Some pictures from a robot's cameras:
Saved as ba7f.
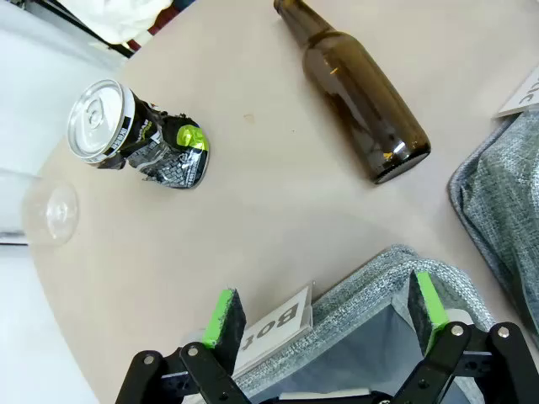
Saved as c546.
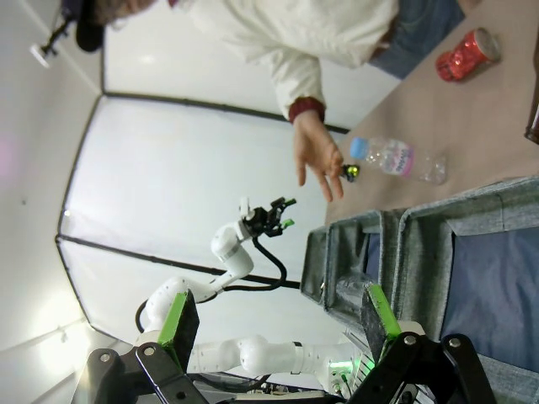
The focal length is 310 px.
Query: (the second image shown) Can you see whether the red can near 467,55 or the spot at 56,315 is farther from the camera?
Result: spot at 56,315
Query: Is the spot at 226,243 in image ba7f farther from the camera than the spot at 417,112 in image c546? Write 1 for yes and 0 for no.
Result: 0
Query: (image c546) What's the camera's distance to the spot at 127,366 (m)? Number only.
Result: 0.092
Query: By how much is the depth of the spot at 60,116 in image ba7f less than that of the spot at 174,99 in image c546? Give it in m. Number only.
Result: 0.674
